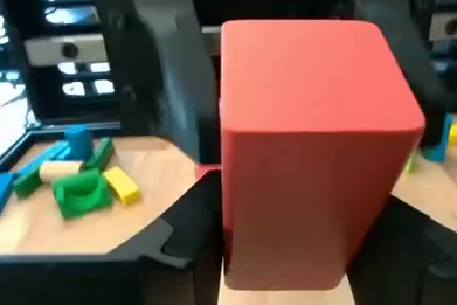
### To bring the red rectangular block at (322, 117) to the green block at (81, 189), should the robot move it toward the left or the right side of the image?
Left

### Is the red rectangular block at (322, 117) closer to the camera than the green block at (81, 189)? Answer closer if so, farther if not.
Closer

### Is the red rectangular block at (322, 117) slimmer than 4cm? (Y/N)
Y

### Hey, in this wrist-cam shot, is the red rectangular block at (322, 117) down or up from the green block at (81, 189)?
Up

